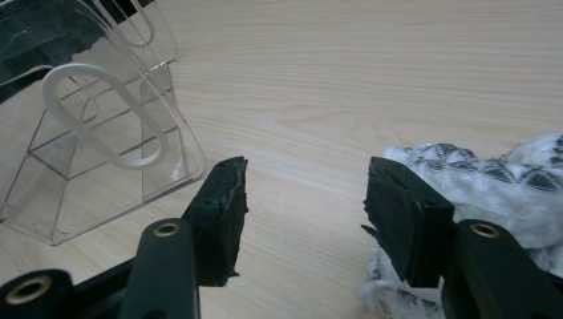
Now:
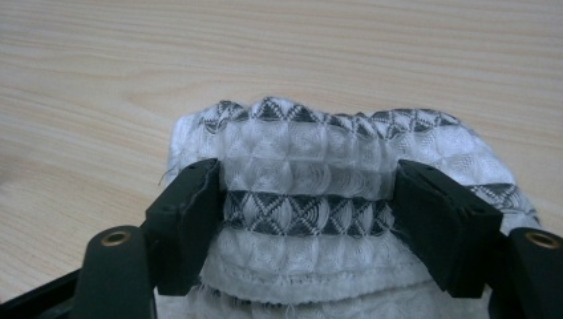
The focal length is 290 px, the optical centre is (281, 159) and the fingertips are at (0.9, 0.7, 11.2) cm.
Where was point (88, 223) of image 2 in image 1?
[268, 200]
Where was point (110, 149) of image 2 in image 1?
[276, 155]
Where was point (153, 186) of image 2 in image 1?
[309, 179]
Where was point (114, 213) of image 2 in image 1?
[285, 195]
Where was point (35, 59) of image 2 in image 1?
[214, 100]
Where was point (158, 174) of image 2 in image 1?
[313, 171]
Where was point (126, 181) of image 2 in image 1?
[290, 175]
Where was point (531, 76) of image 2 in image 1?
out of view
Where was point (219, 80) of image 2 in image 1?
[348, 110]
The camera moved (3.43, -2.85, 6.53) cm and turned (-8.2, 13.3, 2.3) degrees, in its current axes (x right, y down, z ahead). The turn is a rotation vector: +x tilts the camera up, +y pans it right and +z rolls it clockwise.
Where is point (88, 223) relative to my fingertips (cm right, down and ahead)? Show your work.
Match in image 1: (268, 200)
Lens distortion: small
With the camera's turn undone = (268, 200) rotated by (8.2, -13.3, -2.3) degrees = (200, 161)
Shift in x = 200 - 88 = 112 px
Pixels from centre = 200 - 281 = -81 px
Depth = (focal length × move right - pixels from centre × move ahead) / shift = (290 × 3.43 - (-81) × 6.53) / 112 = (994.7 - (-528.93)) / 112 = 1523.63 / 112 = 13.6 cm
Right of the camera ≈ -9.2 cm
Down from the camera ≈ 3.1 cm
Offset = (right, down, depth) - fingertips = (-9.2, 3.1, 13.6) - (0.9, 0.7, 11.2) = (-10.1, 2.4, 2.4) cm
Is that point where the fingertips would close? no
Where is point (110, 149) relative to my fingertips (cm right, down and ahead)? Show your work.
Match in image 1: (276, 155)
Lens distortion: small
With the camera's turn undone = (276, 155) rotated by (8.2, -13.3, -2.3) degrees = (206, 114)
Shift in x = 206 - 110 = 96 px
Pixels from centre = 206 - 281 = -75 px
Depth = (focal length × move right - pixels from centre × move ahead) / shift = (290 × 3.43 - (-75) × 6.53) / 96 = (994.7 - (-489.75)) / 96 = 1484.45 / 96 = 15.5 cm
Right of the camera = (x - centre x) × depth / focal length = (110 - 281) × 15.5 / 290 = -9.1 cm
Down from the camera = (y - centre y) × depth / focal length = (149 - 159) × 15.5 / 290 = -0.5 cm
Offset = (right, down, depth) - fingertips = (-9.1, -0.5, 15.5) - (0.9, 0.7, 11.2) = (-10.0, -1.2, 4.3) cm
Is that point where the fingertips would close? no
